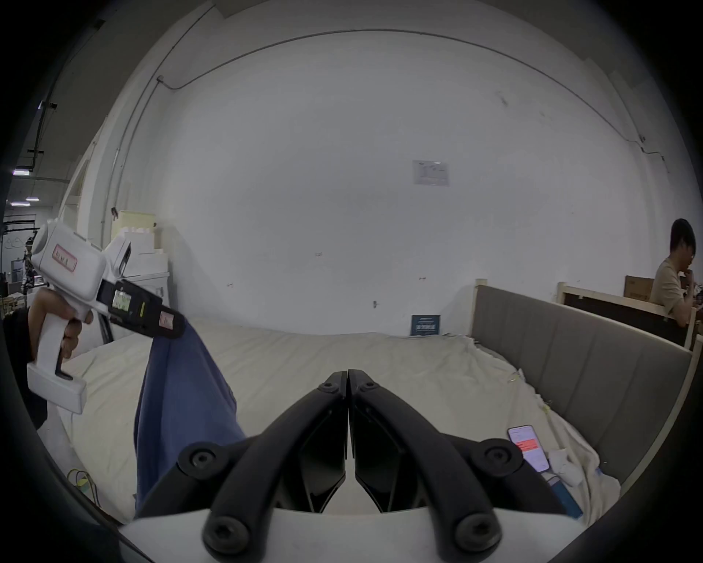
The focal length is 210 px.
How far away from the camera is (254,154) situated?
1.166 m

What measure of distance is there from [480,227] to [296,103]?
152.6 cm

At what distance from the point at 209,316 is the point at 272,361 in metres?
0.905

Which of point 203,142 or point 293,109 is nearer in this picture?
point 293,109

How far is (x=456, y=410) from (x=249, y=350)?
2.875 feet

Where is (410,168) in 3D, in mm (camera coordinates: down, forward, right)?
(-679, 1095, 351)

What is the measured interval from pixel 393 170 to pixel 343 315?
91.8cm

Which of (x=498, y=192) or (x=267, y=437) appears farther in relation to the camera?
(x=498, y=192)

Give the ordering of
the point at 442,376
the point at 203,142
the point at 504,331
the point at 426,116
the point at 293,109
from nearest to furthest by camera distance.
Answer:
the point at 442,376 → the point at 504,331 → the point at 426,116 → the point at 293,109 → the point at 203,142

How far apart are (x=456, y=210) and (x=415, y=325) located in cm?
73.2

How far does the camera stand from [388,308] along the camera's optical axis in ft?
3.905

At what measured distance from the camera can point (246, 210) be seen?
47.70 inches

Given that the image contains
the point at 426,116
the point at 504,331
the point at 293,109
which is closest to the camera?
the point at 504,331

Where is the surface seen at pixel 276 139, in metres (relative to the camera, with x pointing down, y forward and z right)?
(-0.968, 1.142, -0.515)

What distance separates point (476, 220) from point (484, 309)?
21.60 inches

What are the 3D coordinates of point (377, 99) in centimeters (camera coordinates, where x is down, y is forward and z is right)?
(-124.5, 105.0, 17.3)

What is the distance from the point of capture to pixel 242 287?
1.264 meters

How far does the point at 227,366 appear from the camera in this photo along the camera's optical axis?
69.6 cm

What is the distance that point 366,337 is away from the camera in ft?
3.705

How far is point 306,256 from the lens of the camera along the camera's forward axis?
3.954 feet

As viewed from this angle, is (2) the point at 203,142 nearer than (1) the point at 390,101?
No

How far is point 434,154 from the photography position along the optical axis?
3.506 feet

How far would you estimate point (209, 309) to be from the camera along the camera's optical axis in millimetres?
1309
